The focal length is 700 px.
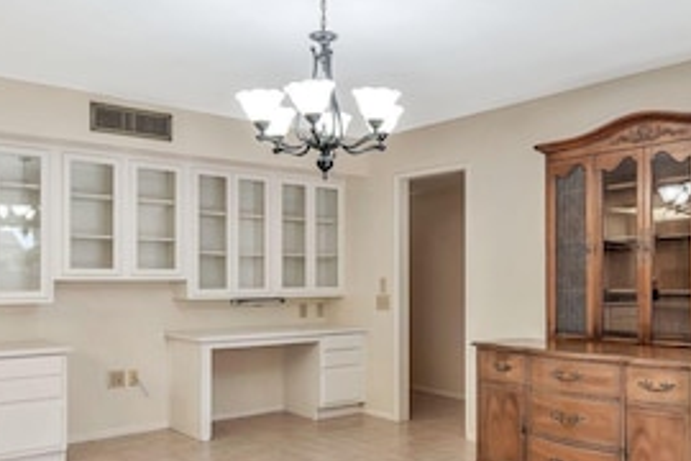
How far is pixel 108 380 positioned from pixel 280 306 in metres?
1.59

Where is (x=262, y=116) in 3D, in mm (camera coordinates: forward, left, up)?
(3216, 345, 488)

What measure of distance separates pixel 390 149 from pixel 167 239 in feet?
6.49

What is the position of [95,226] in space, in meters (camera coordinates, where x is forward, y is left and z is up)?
(5.21, 1.73, 0.00)

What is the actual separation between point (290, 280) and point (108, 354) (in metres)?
1.56

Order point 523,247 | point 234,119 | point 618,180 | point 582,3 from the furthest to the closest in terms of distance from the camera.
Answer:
point 234,119, point 523,247, point 618,180, point 582,3

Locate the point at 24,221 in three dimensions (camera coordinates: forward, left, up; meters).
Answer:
(4.92, 2.09, 0.03)

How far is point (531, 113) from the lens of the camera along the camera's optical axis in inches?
190

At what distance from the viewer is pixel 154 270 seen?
5427mm

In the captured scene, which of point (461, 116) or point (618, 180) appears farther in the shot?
point (461, 116)

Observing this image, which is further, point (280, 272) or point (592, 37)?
point (280, 272)

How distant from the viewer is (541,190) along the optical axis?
4.67 m

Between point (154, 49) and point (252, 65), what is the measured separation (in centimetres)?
54

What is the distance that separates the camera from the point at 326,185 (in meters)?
6.36

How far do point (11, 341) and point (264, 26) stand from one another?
287 cm

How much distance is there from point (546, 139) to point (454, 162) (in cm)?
89

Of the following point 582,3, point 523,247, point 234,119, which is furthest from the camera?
point 234,119

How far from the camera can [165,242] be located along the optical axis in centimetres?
554

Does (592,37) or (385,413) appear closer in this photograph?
(592,37)

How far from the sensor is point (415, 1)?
3.24 metres

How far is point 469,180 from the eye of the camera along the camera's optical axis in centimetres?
522

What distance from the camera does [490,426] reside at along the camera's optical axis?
375cm

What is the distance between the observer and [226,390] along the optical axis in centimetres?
601
